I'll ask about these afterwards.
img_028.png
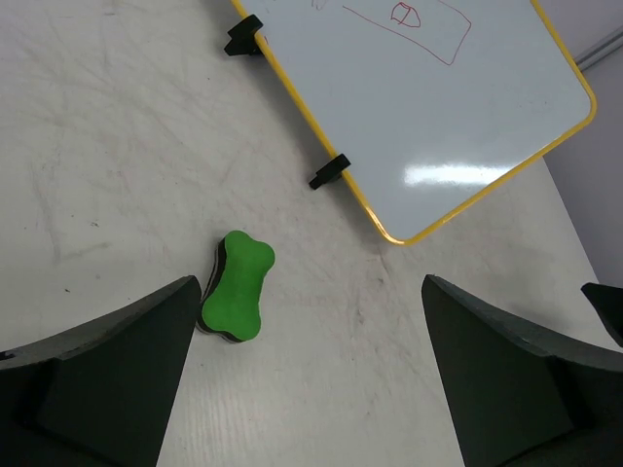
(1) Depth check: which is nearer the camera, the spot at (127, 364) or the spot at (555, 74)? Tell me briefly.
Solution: The spot at (127, 364), it seems.
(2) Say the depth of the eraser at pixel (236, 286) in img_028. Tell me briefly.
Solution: Estimated at 24.6 centimetres.
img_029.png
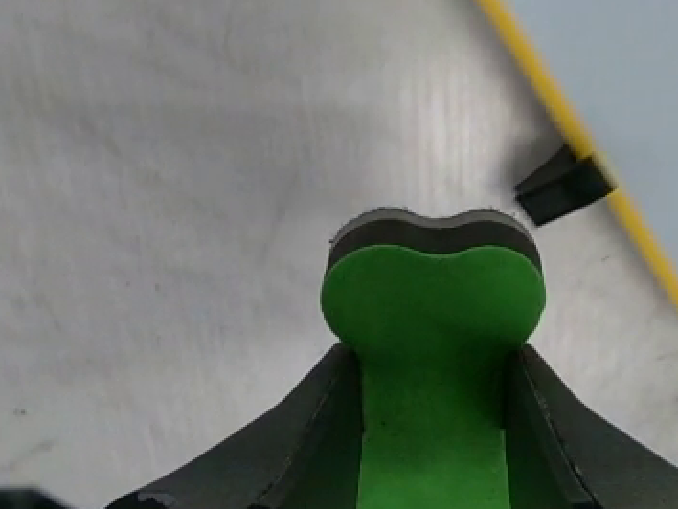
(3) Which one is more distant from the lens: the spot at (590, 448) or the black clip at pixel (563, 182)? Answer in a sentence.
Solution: The black clip at pixel (563, 182) sits farther back.
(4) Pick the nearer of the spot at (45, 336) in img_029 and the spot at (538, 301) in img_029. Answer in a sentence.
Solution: It looks like the spot at (538, 301) in img_029 is nearer.
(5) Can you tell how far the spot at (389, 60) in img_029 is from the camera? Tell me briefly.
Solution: Roughly 24.1 centimetres.
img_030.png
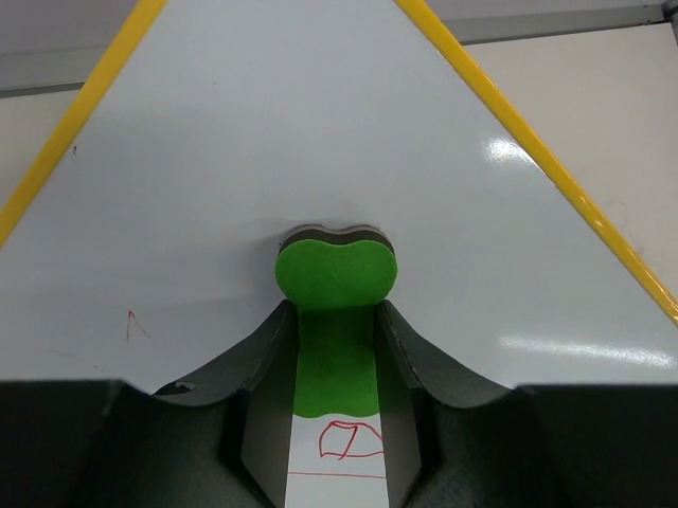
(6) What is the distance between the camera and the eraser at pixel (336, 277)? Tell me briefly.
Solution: 13.1 centimetres or so.
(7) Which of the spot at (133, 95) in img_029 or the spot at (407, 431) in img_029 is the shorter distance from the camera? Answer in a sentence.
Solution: The spot at (407, 431) in img_029 is closest.
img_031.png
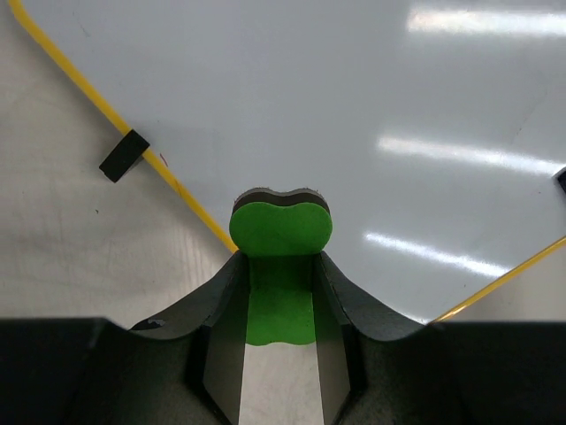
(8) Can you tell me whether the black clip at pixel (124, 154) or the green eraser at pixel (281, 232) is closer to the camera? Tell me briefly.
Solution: Should be the green eraser.
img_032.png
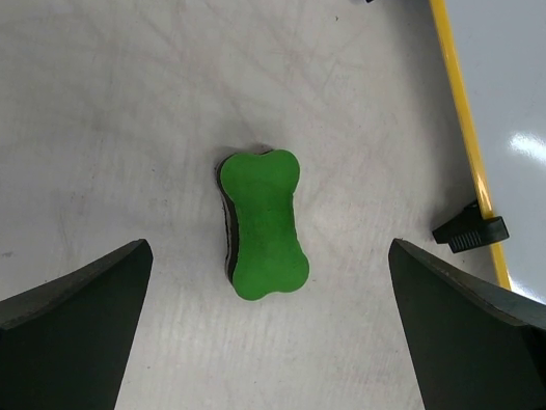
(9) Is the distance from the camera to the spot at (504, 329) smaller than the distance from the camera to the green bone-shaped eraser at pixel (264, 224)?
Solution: yes
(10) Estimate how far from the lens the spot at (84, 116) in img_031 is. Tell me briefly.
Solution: Somewhere near 21.8 centimetres.
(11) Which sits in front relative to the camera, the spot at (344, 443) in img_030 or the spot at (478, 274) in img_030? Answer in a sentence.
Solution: The spot at (478, 274) in img_030 sits closer.
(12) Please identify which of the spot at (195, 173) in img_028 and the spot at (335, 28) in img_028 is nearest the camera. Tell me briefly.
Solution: Should be the spot at (195, 173) in img_028.
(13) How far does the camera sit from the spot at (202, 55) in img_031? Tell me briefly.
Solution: Depth: 24.2 centimetres.
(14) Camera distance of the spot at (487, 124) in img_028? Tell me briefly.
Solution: 36.6 centimetres, roughly.
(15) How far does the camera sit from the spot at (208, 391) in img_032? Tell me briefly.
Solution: About 22.1 centimetres.
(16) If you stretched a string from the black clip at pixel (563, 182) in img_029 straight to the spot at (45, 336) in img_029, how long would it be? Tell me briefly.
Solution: Around 17.4 centimetres, point to point.
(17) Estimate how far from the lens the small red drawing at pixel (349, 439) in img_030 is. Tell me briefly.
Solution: Depth: 17.9 centimetres.
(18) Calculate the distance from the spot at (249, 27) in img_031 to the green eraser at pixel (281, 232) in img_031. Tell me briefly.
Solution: 18.0 centimetres or so.
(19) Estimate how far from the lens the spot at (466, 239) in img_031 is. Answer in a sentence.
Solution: The spot at (466, 239) in img_031 sits about 26.7 centimetres away.
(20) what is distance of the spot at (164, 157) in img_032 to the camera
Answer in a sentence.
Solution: It's about 19.7 centimetres away.
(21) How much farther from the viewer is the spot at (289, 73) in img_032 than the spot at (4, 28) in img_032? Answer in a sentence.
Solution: That's about 4.2 centimetres.
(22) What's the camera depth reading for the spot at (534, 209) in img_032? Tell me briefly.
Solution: Around 22.4 centimetres.
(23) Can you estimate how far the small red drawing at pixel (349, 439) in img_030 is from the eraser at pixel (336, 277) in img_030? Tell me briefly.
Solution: approx 8.7 centimetres
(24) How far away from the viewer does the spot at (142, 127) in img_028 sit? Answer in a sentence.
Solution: Its depth is about 27.3 centimetres.
